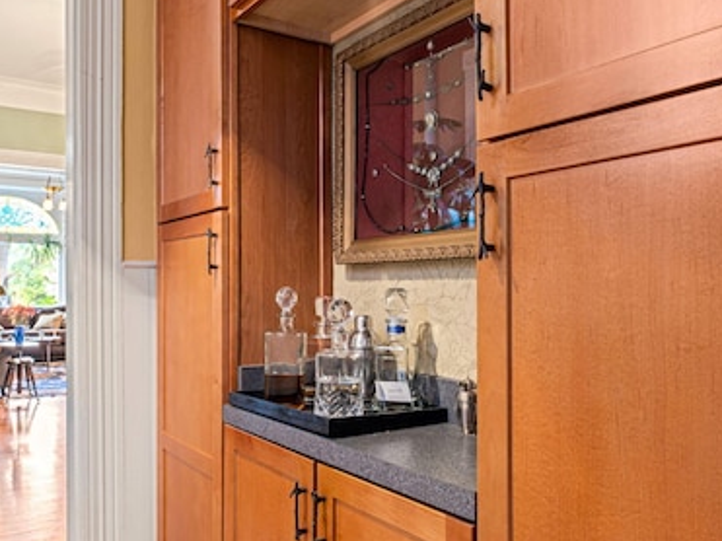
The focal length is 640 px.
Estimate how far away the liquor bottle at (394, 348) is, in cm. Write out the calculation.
Edges: (388, 289), (395, 407)
Real span ≈ 29.9 cm
Span in pixels = √((395 - 388)² + (407 - 289)²) = 118 px
Distance = focal length · real span / span in pixels = 640 · 29.9 / 118 = 162.2 cm
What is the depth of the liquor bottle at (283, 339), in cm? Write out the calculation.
Edges: (285, 285), (285, 402)
Real span ≈ 30.7 cm
Span in pixels = 402 - 285 = 117 px
Distance = focal length · real span / span in pixels = 640 · 30.7 / 117 = 167.9 cm
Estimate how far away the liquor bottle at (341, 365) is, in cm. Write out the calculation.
Edges: (338, 298), (338, 418)
Real span ≈ 27.1 cm
Span in pixels = 418 - 298 = 120 px
Distance = focal length · real span / span in pixels = 640 · 27.1 / 120 = 144.5 cm
